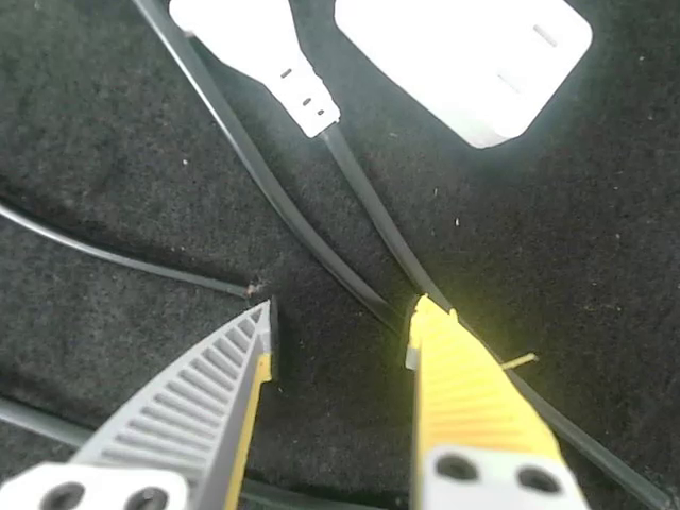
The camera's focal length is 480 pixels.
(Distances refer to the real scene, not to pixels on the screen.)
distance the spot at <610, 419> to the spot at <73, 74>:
0.162 metres
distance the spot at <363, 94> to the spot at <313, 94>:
0.016 metres
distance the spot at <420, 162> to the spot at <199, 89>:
0.054 metres
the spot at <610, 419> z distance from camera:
0.135 metres
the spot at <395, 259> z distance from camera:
0.121 metres
